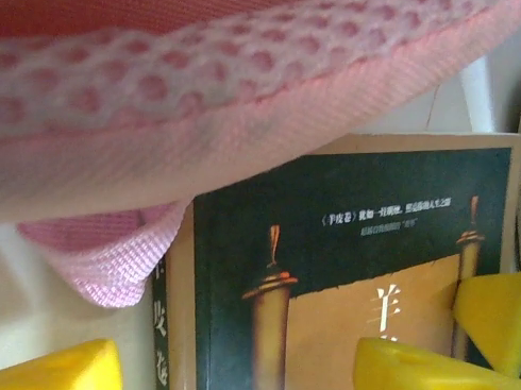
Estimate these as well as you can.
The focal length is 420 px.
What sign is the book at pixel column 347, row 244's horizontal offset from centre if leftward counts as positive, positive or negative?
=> Negative.
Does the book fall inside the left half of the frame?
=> No.
